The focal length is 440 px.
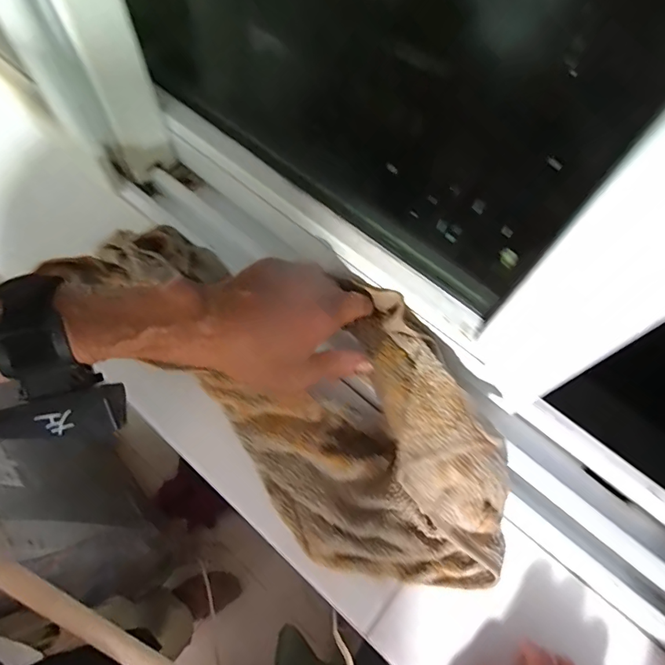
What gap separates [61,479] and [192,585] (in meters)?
0.487

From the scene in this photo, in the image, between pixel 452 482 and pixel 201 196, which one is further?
pixel 201 196

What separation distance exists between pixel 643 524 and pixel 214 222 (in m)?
0.449

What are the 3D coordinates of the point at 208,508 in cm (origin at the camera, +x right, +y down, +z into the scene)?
(-31.8, 45.3, 114.5)

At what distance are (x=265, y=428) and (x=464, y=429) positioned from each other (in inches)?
5.36

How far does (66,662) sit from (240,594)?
2.620 feet

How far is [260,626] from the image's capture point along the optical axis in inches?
43.04

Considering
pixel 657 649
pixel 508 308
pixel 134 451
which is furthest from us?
pixel 134 451

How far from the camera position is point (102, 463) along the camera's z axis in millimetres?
816

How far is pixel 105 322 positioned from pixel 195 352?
5.3cm

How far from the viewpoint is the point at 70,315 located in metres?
0.248

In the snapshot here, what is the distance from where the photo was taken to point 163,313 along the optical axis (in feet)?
0.863

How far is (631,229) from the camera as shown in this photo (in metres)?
0.176

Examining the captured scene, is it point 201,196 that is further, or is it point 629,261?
point 201,196

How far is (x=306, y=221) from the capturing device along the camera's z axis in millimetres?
341

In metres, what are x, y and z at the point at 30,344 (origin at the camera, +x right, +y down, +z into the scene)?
(-0.166, 0.007, 0.244)

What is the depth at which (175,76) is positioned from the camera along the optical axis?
0.365m

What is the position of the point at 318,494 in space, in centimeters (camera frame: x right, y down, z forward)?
(-0.9, 10.9, 29.9)

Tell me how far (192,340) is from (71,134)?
9.33 inches

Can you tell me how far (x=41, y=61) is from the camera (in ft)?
1.008

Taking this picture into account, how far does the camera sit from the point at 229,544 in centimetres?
113.5

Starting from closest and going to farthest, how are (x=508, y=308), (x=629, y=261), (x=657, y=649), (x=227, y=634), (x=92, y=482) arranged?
1. (x=629, y=261)
2. (x=508, y=308)
3. (x=657, y=649)
4. (x=92, y=482)
5. (x=227, y=634)

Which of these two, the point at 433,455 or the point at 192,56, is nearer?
the point at 433,455
